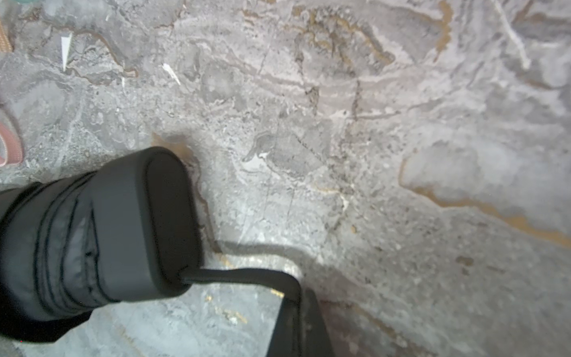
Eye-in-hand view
Judging by eye, the spot at pixel (115, 334) is 153 mm from the camera.
From the viewpoint of this photo, the black umbrella at (109, 234) is 103 mm away.
The camera sees the spot at pixel (402, 109) at a depth of 84 mm.
